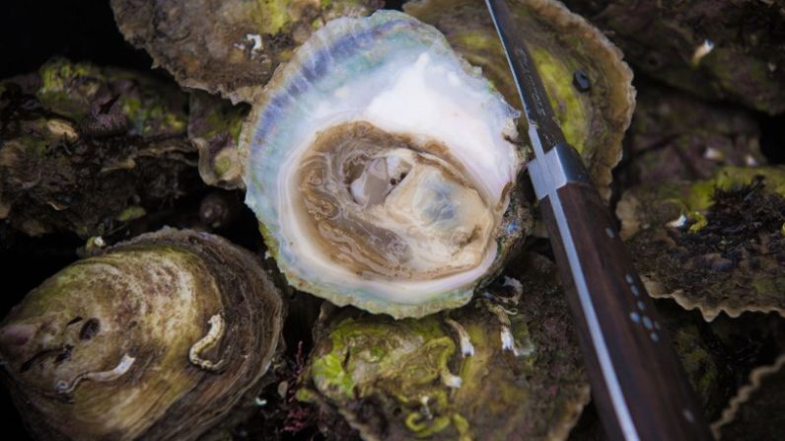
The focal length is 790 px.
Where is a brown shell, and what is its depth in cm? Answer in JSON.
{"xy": [711, 240], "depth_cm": 25.4}
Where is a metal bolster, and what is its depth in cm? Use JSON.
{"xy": [557, 170], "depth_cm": 21.6}
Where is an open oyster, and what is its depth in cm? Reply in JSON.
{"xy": [383, 168], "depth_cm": 26.2}
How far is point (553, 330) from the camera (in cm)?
22.8
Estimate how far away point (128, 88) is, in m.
0.28
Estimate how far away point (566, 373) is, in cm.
21.9
